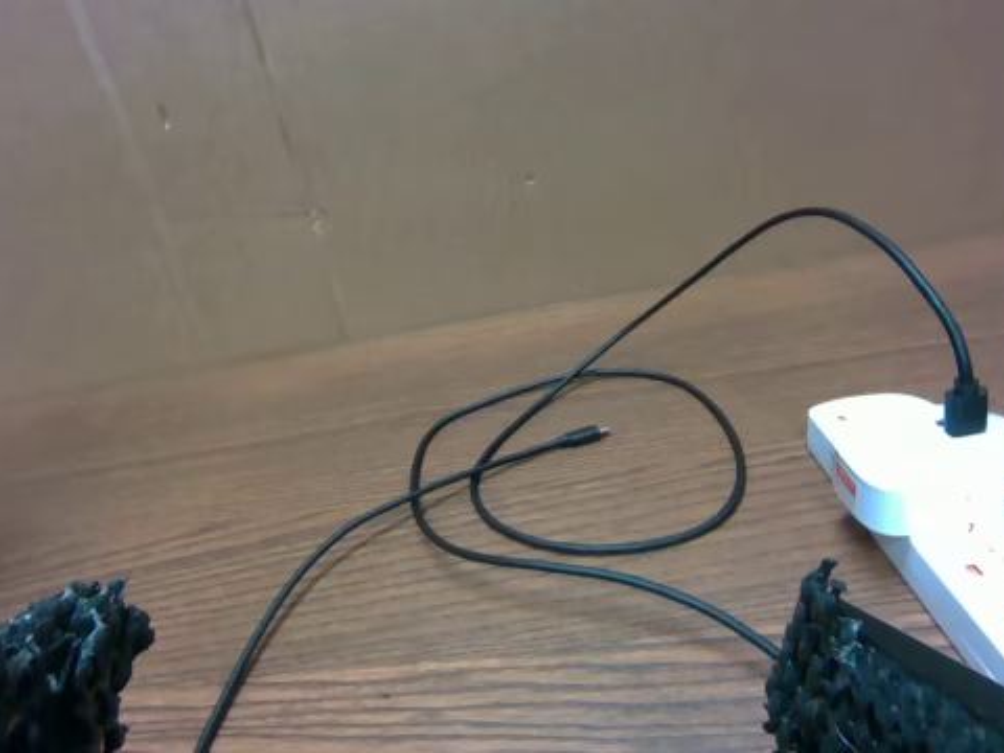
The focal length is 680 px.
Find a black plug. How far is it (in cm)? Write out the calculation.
Location: (965, 398)
Opposite edges: (965, 379), (965, 434)
Apparent size = 434 - 379 = 55 px
Real size: about 2.3 cm
Distance = focal length * real size / apparent size = 680 * 2.3 / 55 = 28.4 cm
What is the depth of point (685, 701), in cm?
26.1
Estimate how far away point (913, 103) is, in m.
0.526
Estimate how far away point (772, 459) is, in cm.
37.0
